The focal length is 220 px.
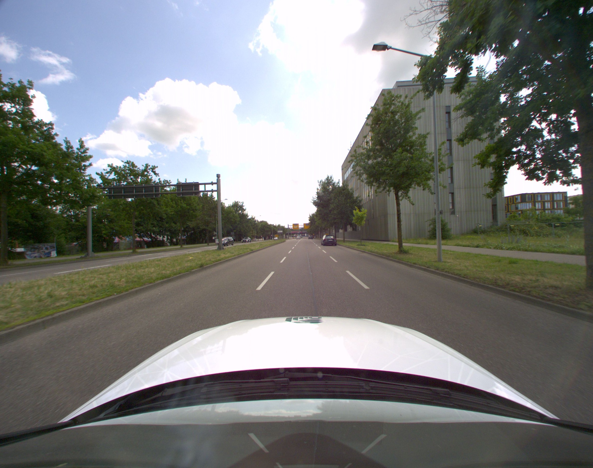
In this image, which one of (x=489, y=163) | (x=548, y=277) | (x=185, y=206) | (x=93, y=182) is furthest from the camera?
(x=185, y=206)

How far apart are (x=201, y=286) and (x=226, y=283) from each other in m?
0.73

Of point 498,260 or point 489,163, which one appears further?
point 498,260

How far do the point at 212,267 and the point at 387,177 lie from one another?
10.4 metres

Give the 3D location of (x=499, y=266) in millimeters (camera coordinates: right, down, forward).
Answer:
(7621, 1276, 8520)

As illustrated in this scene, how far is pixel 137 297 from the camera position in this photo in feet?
17.9

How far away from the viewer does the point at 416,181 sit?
1165cm

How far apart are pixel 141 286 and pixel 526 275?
1099 cm

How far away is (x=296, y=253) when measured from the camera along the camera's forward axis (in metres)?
17.6

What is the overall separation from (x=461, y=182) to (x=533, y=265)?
102ft

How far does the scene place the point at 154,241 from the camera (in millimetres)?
45794

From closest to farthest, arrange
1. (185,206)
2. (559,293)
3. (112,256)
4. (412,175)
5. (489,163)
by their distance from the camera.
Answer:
(559,293) → (489,163) → (412,175) → (112,256) → (185,206)

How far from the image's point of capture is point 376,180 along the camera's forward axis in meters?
15.2

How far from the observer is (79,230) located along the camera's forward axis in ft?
104

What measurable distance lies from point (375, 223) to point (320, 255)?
27.9m

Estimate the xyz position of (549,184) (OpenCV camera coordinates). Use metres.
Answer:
(8.14, -1.55, 7.26)

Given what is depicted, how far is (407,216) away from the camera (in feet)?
111

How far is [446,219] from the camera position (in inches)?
1331

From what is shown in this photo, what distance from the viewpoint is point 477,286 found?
6060 millimetres

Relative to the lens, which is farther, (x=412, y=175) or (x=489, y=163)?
(x=412, y=175)

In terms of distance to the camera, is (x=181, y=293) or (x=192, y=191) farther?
(x=192, y=191)

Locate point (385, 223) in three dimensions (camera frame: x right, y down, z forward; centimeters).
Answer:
(1350, -148, 3516)

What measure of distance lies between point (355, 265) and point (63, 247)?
122 feet
